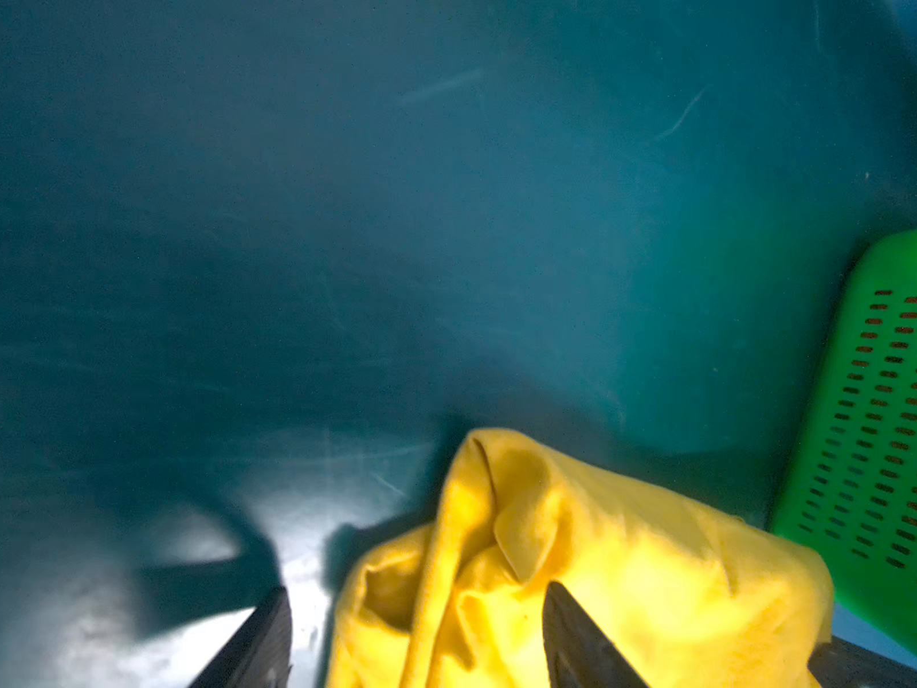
[request] Which half of a non-mirrored copy of this photo contains the green basket @ (843, 514), right or left?
A. left
B. right
[reply] B
[request] Which half of the photo, right or left, would you crop off to get rid of the green basket @ (843, 514)?
A. left
B. right
[reply] B
